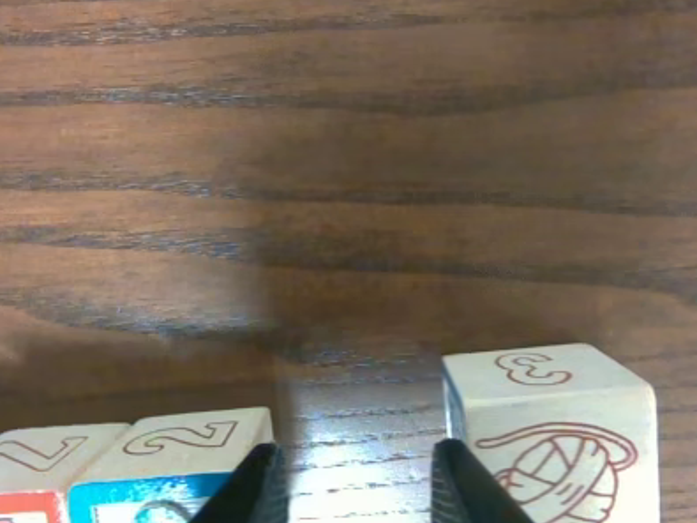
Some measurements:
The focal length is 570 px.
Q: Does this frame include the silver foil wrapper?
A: Nope
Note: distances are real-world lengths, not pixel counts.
Q: Distance, the point at column 207, row 318 to the point at column 124, row 170?
A: About 0.035 m, straight-line.
Q: Point to a yarn-ball drawing.
A: column 551, row 446
